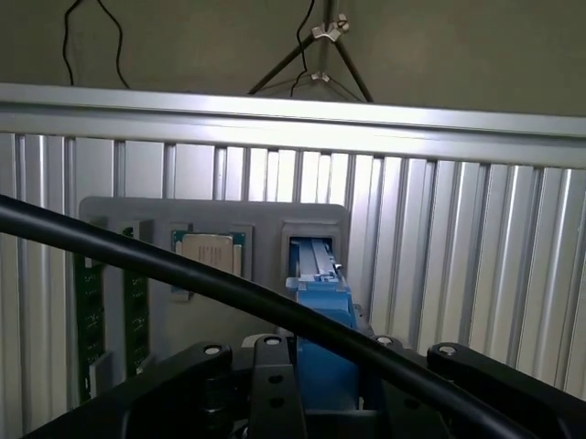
(1) Quick one: depth of the surface at (506, 75) in mm?
Solution: 1088
(2) How far does the surface at (376, 55) lie from the point of view of this shot in mm?
Solution: 1089
(3) Need the farther of the surface at (493, 84) and the surface at (486, 133) from the camera.
Solution: surface at (493, 84)
